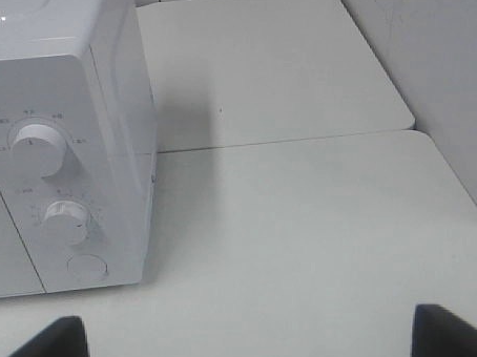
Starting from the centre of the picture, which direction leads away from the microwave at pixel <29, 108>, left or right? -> Right.
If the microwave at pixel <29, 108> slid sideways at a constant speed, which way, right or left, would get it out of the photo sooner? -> Left.
